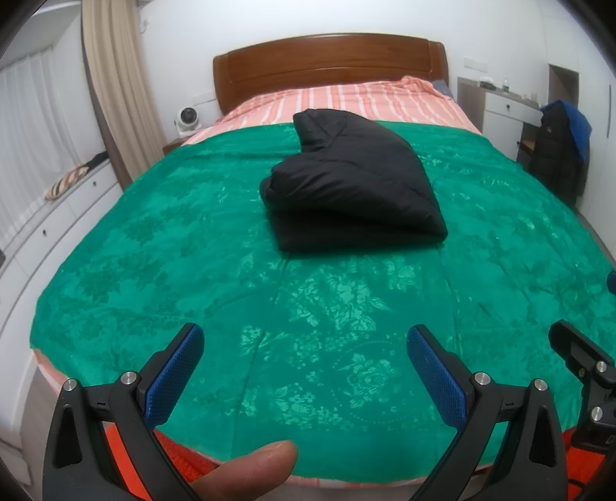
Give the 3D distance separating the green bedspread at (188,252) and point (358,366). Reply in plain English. That's roughly 15.9 in.
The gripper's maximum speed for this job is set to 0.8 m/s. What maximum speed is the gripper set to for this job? The gripper's maximum speed is set to 0.8 m/s.
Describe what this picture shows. A folded black padded item lies on a bed with a green floral cover, with black gripper jaws with blue pads and a fingertip in the foreground.
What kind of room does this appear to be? It appears to be a bedroom.
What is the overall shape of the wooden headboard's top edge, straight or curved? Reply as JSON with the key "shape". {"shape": "curved"}
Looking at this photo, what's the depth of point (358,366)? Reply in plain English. The depth is 10.4 in.
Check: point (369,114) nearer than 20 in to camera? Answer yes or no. no
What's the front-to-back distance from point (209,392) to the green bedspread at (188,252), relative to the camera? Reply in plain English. Depth difference is 8.5 in.
